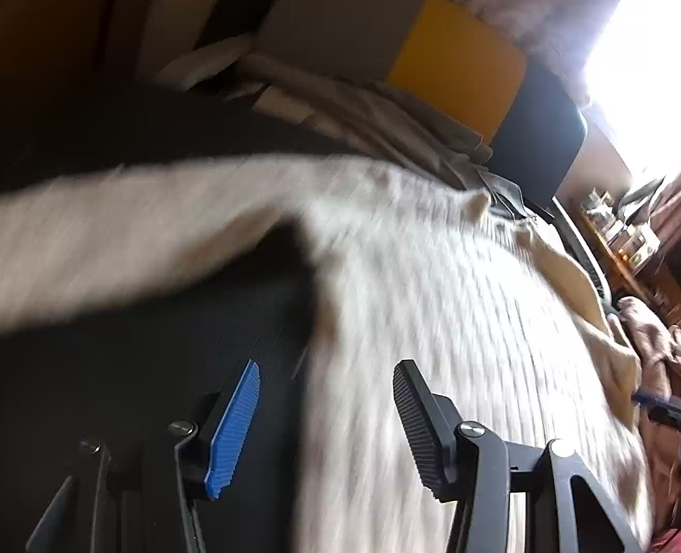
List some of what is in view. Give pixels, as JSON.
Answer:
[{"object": "cream knitted sweater", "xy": [464, 333]}, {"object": "cluttered shelf", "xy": [620, 233]}, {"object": "bright window", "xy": [663, 60]}]

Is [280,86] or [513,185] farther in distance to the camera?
[513,185]

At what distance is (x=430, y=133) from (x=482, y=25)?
434mm

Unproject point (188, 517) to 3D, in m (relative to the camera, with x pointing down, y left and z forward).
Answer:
(0.047, 0.029, 0.045)

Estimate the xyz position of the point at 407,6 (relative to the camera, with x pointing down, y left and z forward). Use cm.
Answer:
(-75.1, -19.7, 65.3)

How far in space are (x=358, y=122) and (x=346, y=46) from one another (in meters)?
0.28

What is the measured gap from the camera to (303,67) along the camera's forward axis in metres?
0.72

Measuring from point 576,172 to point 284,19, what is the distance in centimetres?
137.5

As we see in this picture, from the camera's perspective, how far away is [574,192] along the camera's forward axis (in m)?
1.23

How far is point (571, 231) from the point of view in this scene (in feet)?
2.94

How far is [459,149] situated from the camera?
0.80 m

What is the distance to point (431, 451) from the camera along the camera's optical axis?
0.230 feet

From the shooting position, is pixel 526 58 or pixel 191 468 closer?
pixel 191 468

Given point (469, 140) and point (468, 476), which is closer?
point (468, 476)

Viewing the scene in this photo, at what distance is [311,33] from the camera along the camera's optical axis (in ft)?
2.22

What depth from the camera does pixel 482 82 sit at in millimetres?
772

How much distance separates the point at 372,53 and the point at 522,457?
926 mm

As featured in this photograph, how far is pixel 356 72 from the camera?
2.444 ft
